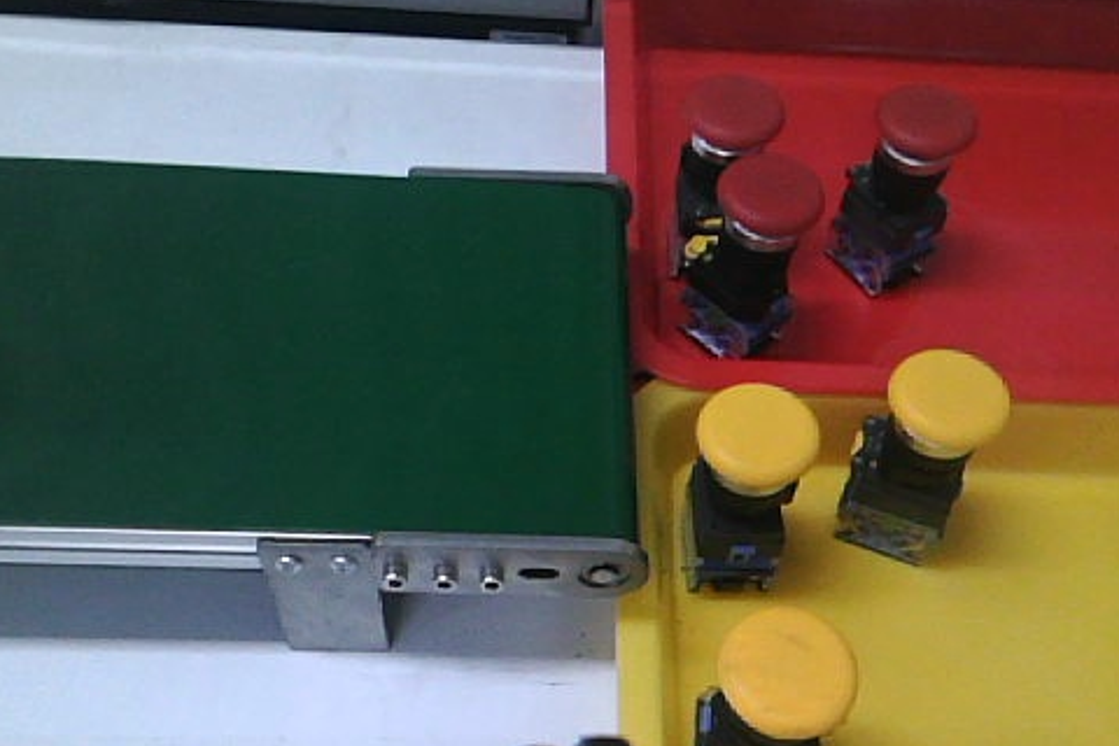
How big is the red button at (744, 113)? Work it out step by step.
Actual span ≈ 3.6 cm
Opposite edges: (686, 113), (784, 113)
Span in pixels = 784 − 686 = 98 px
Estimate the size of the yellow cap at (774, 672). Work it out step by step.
Actual span ≈ 3.7 cm
Opposite edges: (719, 672), (856, 672)
Span in pixels = 856 − 719 = 137 px
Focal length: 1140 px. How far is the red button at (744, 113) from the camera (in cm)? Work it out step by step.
Distance = focal length × actual span / span in pixels = 1140 × 3.6 / 98 = 41.9 cm
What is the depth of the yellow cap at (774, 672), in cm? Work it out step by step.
Distance = focal length × actual span / span in pixels = 1140 × 3.7 / 137 = 30.8 cm
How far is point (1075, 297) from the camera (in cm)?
48.6
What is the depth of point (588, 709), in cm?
38.2
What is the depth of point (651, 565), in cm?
36.7
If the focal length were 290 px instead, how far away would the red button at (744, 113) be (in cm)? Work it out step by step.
Distance = focal length × actual span / span in pixels = 290 × 3.6 / 98 = 10.7 cm
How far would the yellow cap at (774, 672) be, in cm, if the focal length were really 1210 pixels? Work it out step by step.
Distance = focal length × actual span / span in pixels = 1210 × 3.7 / 137 = 32.7 cm
